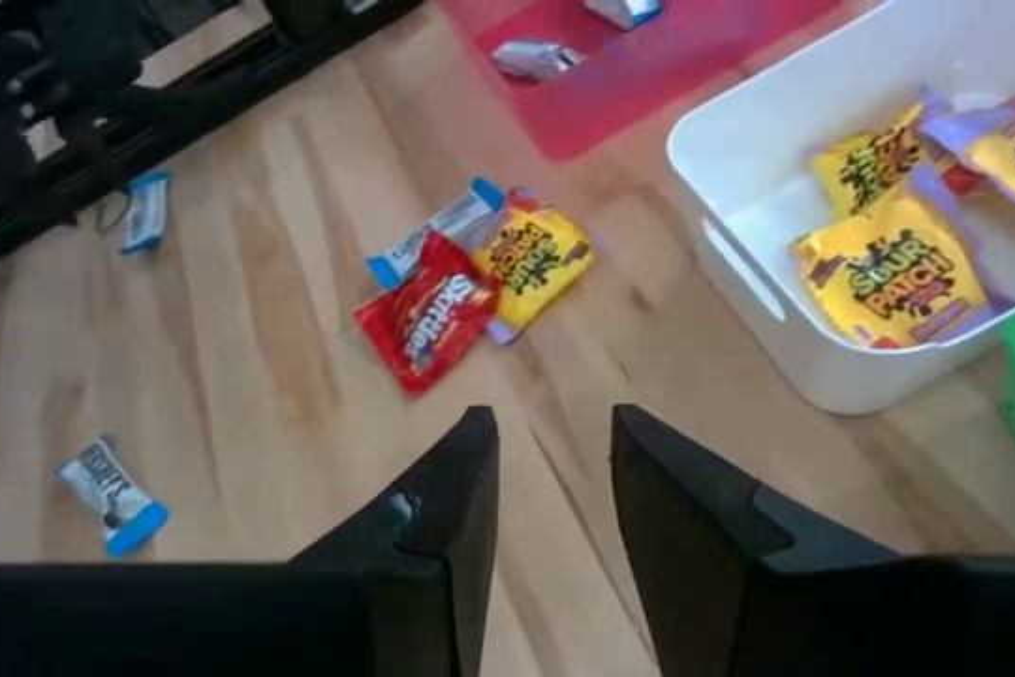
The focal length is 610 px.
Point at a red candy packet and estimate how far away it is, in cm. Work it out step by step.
Pixel: (423, 322)
Endpoints: (384, 359), (473, 265)
Span in the image = sqrt((473 - 384)**2 + (359 - 265)**2) = 129 px
True span ~ 7.4 cm
Depth = focal length * true span / span in the image = 610 * 7.4 / 129 = 35.0 cm
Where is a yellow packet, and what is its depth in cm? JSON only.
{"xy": [536, 252], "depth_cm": 34.0}
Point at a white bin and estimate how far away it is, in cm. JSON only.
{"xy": [987, 49], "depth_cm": 29.6}
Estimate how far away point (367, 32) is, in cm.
52.8
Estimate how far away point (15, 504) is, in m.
0.390
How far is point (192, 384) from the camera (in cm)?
39.5
